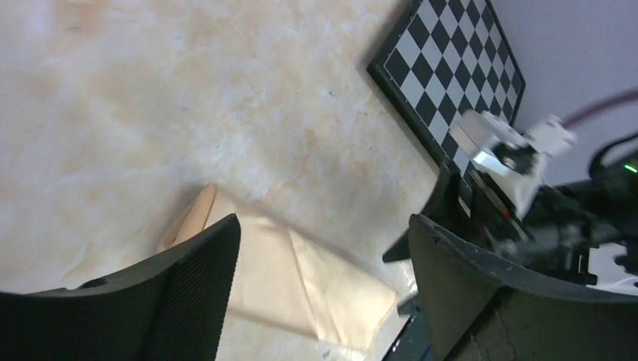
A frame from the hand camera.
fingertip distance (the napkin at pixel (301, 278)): 0.20 m
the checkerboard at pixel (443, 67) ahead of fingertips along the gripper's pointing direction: 0.33 m
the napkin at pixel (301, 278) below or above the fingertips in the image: below
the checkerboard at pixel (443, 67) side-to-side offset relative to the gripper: right 0.17 m
